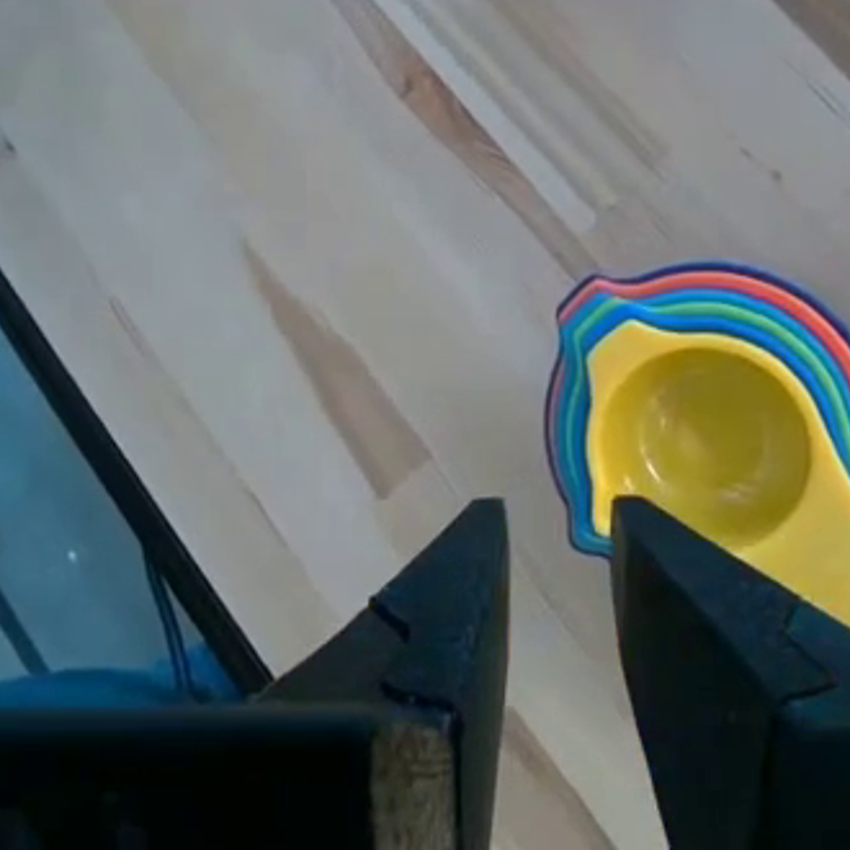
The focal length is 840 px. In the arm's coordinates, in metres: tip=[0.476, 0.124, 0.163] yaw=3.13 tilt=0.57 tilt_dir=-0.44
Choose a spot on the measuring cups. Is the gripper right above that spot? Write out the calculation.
Measuring cups: at (717, 439)
Where the gripper would land: (744, 421)
Offset right in the picture ≈ -0.006 m
Offset up in the picture ≈ -0.005 m
Picture right, in the arm's axes = (cos(yaw), sin(yaw)) = (cos(3.13), sin(3.13)) = (-1.000, 0.012)
Picture up, in the arm's axes = (-sin(yaw), cos(yaw)) = (-0.012, -1.000)
Move = offset right × picture right + offset up × picture up = -0.006 × (-1.000, 0.012) + (-0.005) × (-0.012, -1.000) = (0.006, 0.005) m
Goal = tip + move = (0.476, 0.124) + (0.006, 0.005) = (0.482, 0.129) m
Distance to move = √(0.006² + 0.005²) = 0.008 m
Lined up (within 0.02 m)? 0.008 < 0.02, so yes
